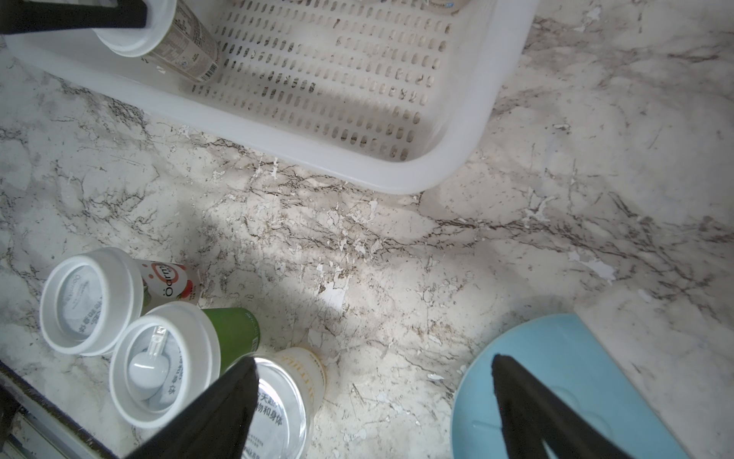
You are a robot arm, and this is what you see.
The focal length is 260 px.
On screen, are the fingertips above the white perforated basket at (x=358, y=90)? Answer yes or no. No.
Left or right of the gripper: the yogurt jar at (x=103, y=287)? Left.
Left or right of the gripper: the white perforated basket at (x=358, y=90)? Left.
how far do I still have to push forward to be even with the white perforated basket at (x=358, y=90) ~20.2 centimetres.
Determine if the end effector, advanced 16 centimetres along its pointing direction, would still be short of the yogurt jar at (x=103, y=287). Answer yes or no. No.
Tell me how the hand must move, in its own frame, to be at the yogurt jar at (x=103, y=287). Left 18.1 centimetres, then down 2.4 centimetres, then forward 7.5 centimetres.
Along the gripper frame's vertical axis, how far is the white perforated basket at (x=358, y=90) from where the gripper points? Up 8.8 centimetres.
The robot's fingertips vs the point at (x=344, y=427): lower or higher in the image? Higher.
